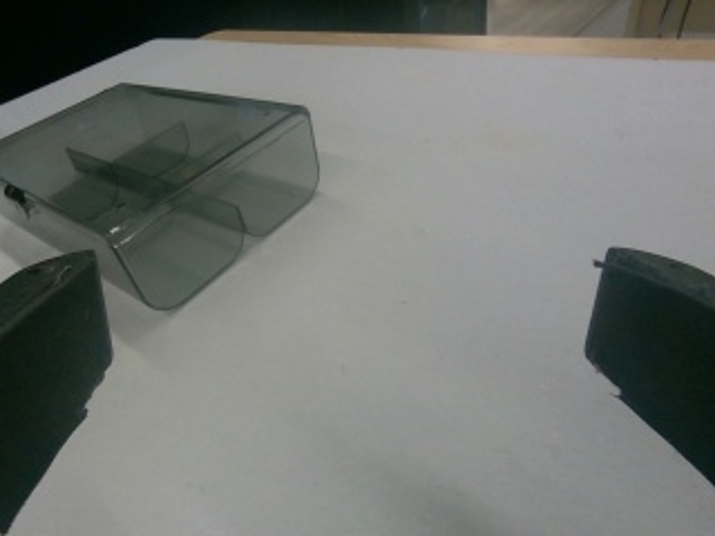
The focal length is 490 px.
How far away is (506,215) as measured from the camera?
0.779ft

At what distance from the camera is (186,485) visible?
150 mm

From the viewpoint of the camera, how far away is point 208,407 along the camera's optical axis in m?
0.17

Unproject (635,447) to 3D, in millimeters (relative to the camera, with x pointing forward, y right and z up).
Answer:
(146, 79, -51)

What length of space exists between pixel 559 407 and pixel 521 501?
0.03 m

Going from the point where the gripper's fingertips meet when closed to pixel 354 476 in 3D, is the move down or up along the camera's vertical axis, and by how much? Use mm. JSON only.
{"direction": "down", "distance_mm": 57}

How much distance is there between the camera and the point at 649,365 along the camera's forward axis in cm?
7.2

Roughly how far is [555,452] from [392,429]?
4.8 centimetres

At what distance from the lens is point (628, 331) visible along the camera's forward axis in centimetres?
7.4

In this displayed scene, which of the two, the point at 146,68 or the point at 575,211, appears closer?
the point at 575,211

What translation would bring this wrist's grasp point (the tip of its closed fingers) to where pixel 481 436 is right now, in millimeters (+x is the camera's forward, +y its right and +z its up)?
(41, 40, -45)

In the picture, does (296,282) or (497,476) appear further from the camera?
(296,282)

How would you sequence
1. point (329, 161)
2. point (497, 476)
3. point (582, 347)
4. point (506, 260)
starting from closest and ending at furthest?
1. point (497, 476)
2. point (582, 347)
3. point (506, 260)
4. point (329, 161)

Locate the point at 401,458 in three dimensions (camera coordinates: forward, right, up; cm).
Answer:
(15.0, 1.3, -5.9)

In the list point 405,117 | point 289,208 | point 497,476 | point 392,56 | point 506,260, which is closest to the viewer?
point 497,476

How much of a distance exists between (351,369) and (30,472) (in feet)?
0.41

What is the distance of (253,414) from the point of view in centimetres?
16.8

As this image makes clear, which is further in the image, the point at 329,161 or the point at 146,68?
the point at 146,68

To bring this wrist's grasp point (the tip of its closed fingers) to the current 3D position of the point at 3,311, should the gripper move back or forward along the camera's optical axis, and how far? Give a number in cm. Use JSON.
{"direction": "back", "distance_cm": 4.9}

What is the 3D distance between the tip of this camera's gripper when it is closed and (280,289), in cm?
11.0

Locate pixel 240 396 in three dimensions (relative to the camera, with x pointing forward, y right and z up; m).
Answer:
(0.175, -0.043, -0.047)

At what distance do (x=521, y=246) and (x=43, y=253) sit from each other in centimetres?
25.9

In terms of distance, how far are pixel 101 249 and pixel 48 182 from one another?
0.17 metres

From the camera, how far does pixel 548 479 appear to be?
0.463ft

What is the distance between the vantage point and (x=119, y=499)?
0.15 meters

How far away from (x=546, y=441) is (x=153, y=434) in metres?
0.13

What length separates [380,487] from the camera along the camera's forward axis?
144mm
